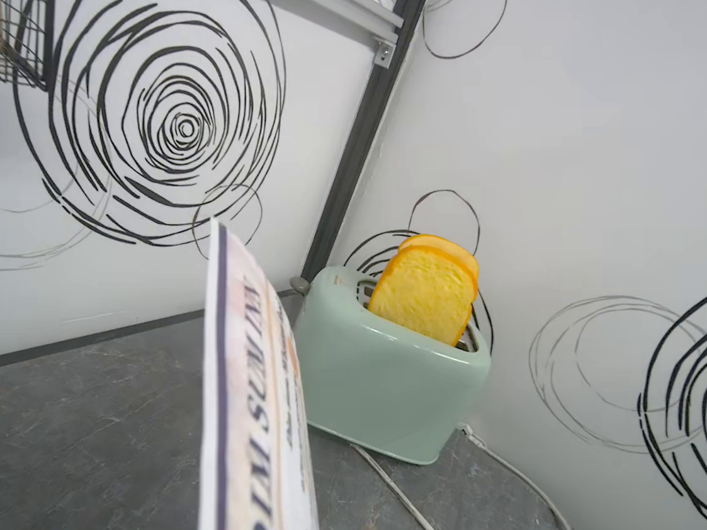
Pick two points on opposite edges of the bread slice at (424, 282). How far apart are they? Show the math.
Actual span ≈ 10.1 cm
Opposite edges: (386, 267), (472, 303)
Span in the image = √((472 − 386)² + (303 − 267)²) = 93 px
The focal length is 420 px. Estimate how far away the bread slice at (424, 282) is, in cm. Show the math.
Depth = focal length × actual span / span in the image = 420 × 10.1 / 93 = 45.6 cm
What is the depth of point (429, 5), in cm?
62.2
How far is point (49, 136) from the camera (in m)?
0.410
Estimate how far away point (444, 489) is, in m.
0.532
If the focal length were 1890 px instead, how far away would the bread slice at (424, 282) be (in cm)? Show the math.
Depth = focal length × actual span / span in the image = 1890 × 10.1 / 93 = 205.3 cm
